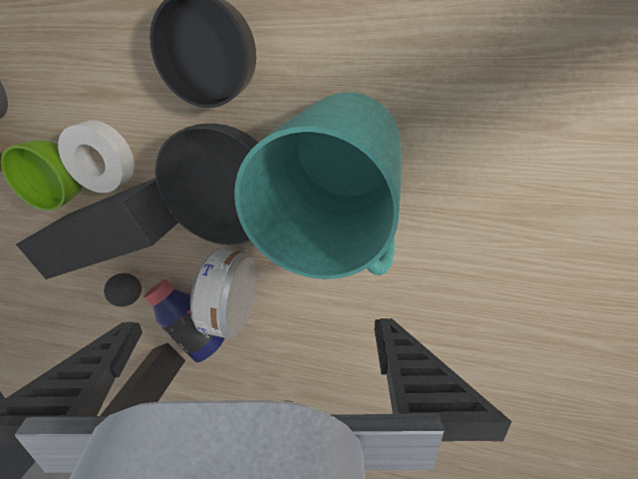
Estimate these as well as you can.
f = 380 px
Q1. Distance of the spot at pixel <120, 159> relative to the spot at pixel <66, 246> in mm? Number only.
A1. 99

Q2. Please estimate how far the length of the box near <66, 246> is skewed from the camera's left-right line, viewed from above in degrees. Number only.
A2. 24

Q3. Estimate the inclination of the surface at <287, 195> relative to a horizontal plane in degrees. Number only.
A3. 87

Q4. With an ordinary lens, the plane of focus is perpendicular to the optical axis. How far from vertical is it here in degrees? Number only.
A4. 56

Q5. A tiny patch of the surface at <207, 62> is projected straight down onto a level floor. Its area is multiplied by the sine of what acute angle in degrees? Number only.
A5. 90

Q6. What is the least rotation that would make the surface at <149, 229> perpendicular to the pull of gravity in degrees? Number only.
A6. 89

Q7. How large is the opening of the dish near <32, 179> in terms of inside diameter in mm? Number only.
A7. 65

